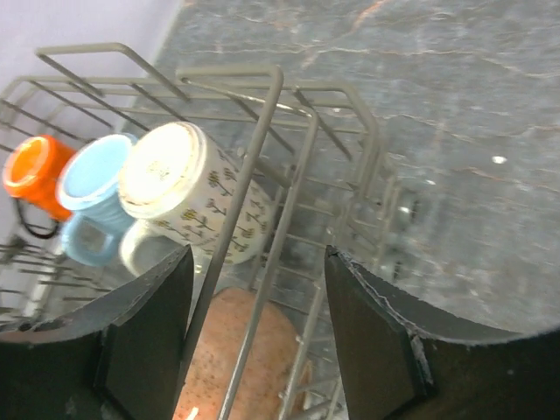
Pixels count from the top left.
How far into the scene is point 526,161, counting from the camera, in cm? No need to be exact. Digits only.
31

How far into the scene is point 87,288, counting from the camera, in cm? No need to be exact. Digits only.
50

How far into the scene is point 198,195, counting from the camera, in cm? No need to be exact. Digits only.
26

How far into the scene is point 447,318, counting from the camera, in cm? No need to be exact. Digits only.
8

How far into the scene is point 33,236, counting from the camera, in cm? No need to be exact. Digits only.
50

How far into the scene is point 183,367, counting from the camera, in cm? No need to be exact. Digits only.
12

